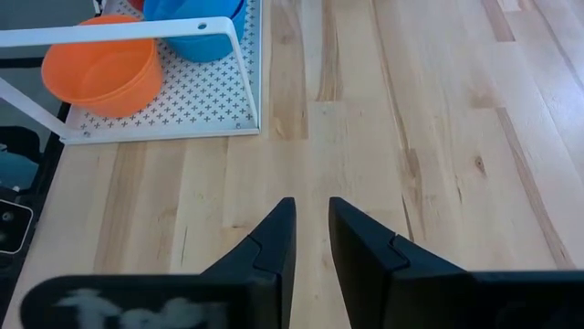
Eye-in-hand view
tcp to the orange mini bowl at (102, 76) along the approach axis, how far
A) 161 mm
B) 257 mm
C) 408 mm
B
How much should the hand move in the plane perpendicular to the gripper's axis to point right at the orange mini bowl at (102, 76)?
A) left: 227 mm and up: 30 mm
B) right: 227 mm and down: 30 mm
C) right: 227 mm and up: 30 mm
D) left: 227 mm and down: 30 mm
A
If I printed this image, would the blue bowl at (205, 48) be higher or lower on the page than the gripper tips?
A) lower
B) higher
B
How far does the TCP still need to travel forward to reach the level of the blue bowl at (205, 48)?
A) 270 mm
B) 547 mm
A
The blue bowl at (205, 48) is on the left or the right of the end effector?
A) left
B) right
A
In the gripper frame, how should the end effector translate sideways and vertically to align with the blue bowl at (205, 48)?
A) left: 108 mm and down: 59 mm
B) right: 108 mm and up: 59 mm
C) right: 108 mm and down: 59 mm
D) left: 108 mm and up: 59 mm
D
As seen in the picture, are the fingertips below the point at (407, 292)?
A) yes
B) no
B
